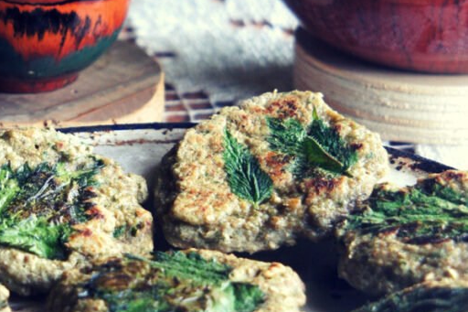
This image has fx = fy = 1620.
The actual distance between the buckwheat pancake located at (177, 309) and the herb garnish located at (171, 292) is close to 0.3in.
The actual distance between the spot at (448, 217) and the spot at (239, 18) is close to 10.2in.
The actual distance between the spot at (420, 298) and the spot at (238, 61) is close to 9.9in.
The depth of the herb garnish located at (171, 292) is 18.3in.
The buckwheat pancake located at (177, 309) is at a depth of 18.0in.
